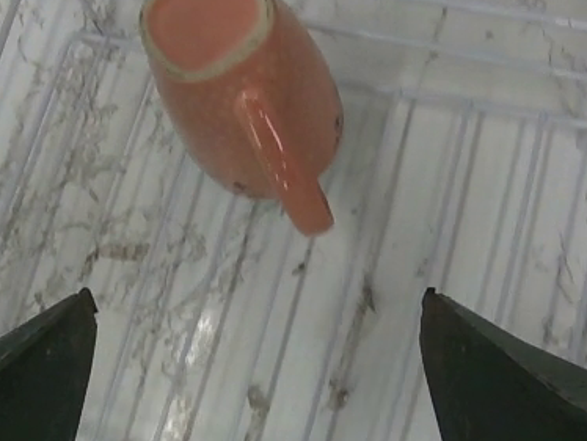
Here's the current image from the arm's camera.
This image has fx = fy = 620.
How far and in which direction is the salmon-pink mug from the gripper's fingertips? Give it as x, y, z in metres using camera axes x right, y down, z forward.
(-0.004, -0.066, 0.045)
